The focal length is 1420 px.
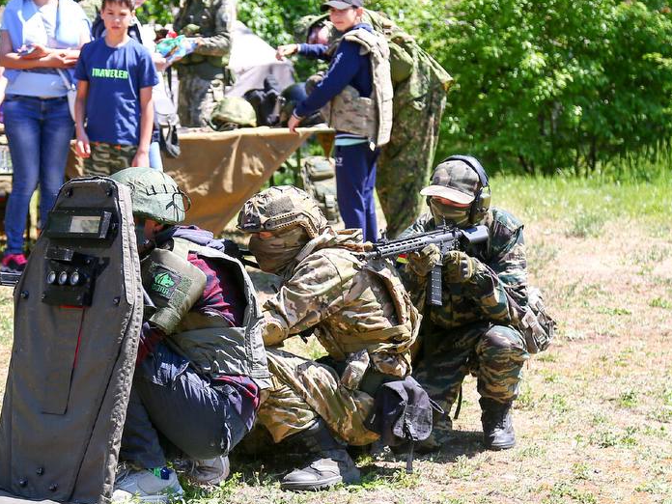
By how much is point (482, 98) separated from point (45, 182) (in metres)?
8.84

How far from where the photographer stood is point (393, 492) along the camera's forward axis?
573cm

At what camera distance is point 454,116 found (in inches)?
685

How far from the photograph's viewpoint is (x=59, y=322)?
16.3 feet

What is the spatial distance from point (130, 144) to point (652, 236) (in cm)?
516

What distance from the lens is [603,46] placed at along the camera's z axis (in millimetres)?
16878

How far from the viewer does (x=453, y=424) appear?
22.6 ft

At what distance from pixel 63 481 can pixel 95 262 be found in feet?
2.58

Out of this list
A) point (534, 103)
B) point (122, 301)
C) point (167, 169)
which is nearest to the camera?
point (122, 301)

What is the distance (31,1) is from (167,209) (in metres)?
4.66

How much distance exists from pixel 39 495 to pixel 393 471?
1.63m

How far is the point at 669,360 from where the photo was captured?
830cm

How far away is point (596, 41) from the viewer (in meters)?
16.9

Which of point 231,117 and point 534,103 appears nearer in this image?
point 231,117

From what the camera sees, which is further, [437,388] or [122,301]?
[437,388]

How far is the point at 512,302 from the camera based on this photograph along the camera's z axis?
21.0 feet

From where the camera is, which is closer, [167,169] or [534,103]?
[167,169]

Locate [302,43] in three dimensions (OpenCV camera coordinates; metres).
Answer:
(-0.25, -1.56, 10.69)

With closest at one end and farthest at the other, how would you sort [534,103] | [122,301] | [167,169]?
1. [122,301]
2. [167,169]
3. [534,103]

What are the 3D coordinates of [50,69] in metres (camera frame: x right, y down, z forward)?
(-1.85, -1.19, 9.12)

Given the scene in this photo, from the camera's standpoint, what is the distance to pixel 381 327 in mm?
5839

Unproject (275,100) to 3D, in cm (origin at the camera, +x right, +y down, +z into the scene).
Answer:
(-49, -124, 1167)

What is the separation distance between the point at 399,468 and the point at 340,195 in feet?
11.8
